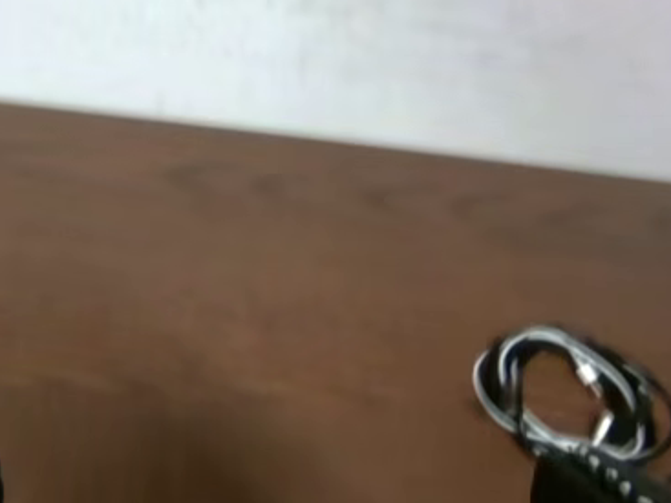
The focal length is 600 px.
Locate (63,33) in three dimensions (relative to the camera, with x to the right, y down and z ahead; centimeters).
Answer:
(-27.0, -21.6, 56.8)

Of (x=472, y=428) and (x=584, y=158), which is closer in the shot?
(x=472, y=428)

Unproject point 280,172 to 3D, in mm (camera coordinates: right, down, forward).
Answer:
(-57, -80, 611)

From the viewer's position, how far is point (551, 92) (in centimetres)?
67.3

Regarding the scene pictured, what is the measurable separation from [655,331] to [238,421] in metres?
0.387

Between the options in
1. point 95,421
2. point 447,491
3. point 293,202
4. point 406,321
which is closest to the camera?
point 95,421

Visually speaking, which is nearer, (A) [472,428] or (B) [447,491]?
(B) [447,491]

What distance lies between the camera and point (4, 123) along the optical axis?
22.61 inches

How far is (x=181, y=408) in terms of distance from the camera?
0.386 m

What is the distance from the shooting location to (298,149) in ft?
2.134

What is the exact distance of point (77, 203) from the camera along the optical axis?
20.04 inches

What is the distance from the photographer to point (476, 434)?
0.428 metres

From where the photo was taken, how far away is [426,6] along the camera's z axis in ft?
1.955

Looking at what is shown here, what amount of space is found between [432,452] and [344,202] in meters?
0.271

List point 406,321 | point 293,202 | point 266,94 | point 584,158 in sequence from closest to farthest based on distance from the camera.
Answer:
point 406,321 → point 293,202 → point 266,94 → point 584,158

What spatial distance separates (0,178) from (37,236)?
90 mm

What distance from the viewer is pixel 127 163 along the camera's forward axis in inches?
22.31

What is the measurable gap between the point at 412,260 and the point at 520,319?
105mm

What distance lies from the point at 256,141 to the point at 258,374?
307mm

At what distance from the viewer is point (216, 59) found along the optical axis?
0.604m

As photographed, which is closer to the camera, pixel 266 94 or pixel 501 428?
pixel 501 428

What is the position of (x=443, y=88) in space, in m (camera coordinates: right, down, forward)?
(0.113, -0.174, 0.656)

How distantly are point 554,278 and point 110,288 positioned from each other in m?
0.401
